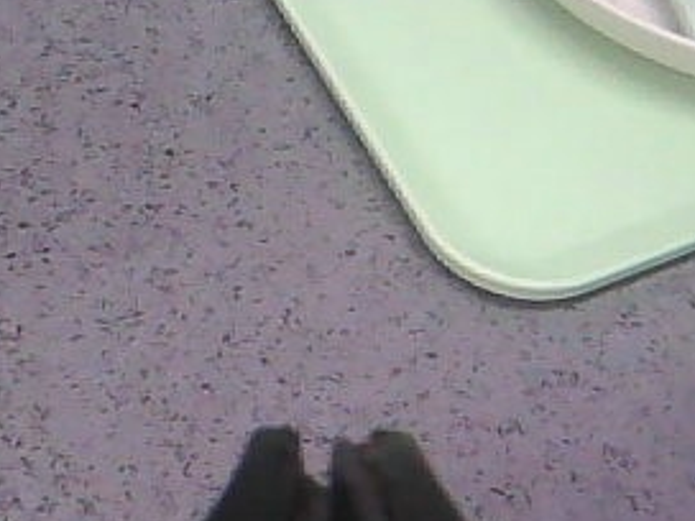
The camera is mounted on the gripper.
Please report the distance between the lens and the point at x=481, y=164. -> 37.6 centimetres
In terms of distance to the camera, which is greater: the point at x=72, y=402 or the point at x=256, y=169? -> the point at x=256, y=169
Compute the depth of the point at x=180, y=208 in camera coordinates. -> 36.3 centimetres
